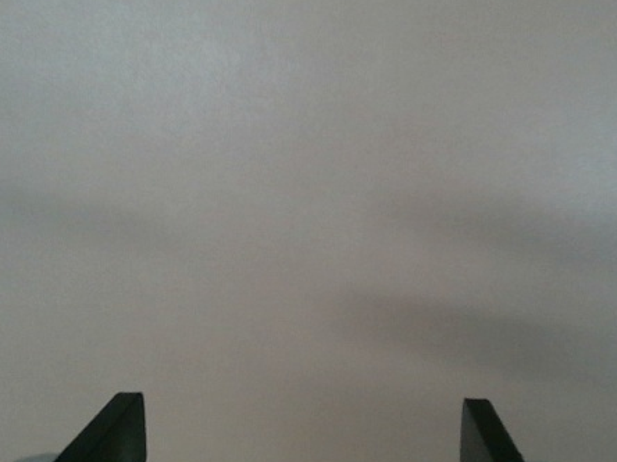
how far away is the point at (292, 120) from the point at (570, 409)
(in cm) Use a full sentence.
A straight line from the point at (570, 409) to the point at (292, 120) would be 32.5 cm long.
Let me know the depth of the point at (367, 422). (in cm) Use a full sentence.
Judging by eye, the point at (367, 422) is 44.6 cm from the camera.
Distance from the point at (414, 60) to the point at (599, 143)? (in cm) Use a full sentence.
The point at (599, 143) and the point at (414, 60) sit about 15.3 cm from each other.
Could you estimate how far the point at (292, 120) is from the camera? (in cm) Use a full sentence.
The image puts the point at (292, 120) at a depth of 40.5 cm.
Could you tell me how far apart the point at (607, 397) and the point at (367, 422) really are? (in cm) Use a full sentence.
The point at (607, 397) and the point at (367, 422) are 19.8 cm apart.
